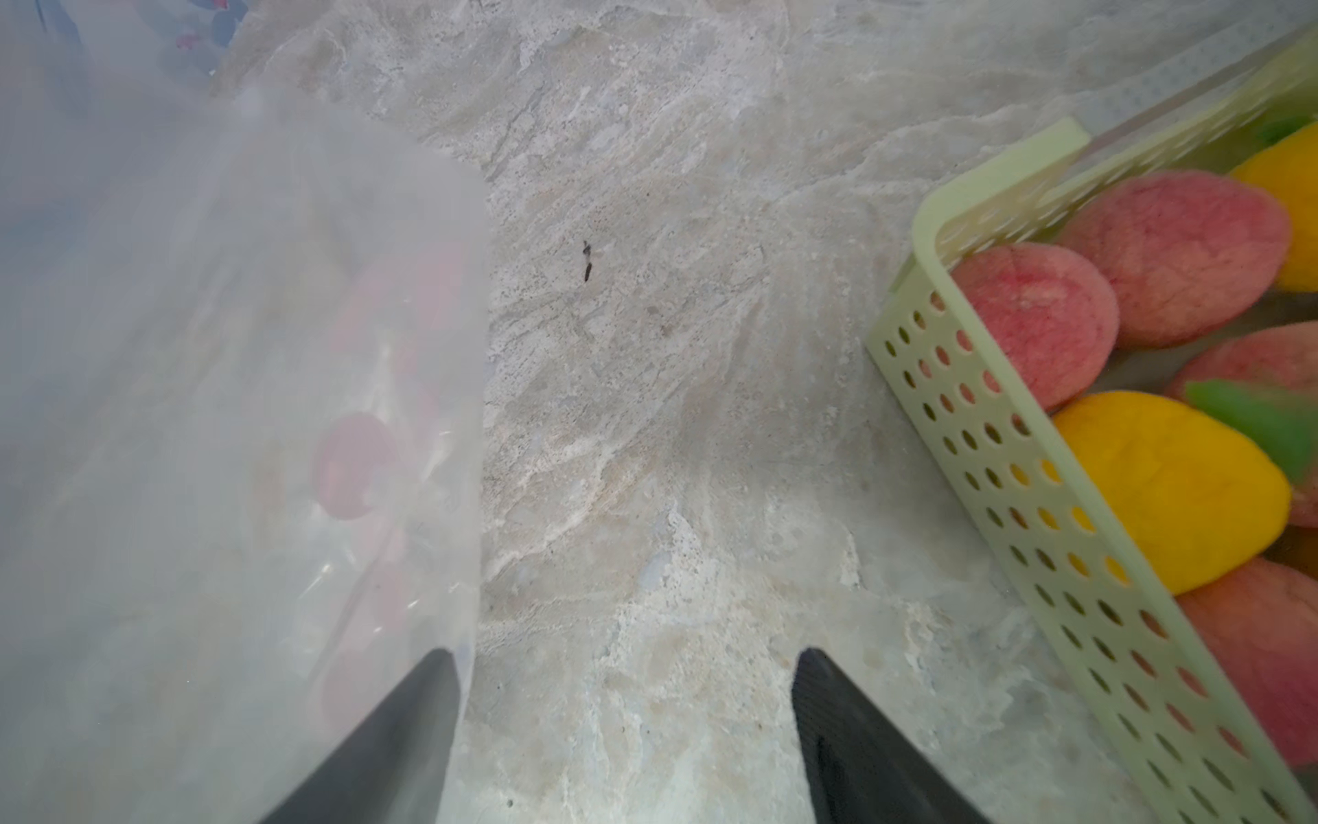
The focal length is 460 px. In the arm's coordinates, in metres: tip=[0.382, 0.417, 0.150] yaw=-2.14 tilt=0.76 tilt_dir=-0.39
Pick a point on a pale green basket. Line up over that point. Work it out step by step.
Pale green basket: at (999, 428)
Spot straight below the gripper: (678, 608)
Error right in the picture ~ 0.116 m
Error up in the picture ~ 0.062 m
Picture right, in the arm's axes = (cos(yaw), sin(yaw)) = (cos(-2.14), sin(-2.14)) = (-0.539, -0.842)
Picture up, in the arm's axes = (-sin(yaw), cos(yaw)) = (0.842, -0.539)
Move = error right * picture right + error up * picture up = 0.116 * (-0.539, -0.842) + 0.062 * (0.842, -0.539) = (-0.010, -0.131) m
Goal = tip + move = (0.382, 0.417) + (-0.010, -0.131) = (0.372, 0.286) m
Distance to move = sqrt((-0.010)**2 + (-0.131)**2) = 0.131 m
Lined up before the move (within 0.02 m)? 0.131 >= 0.02, so no
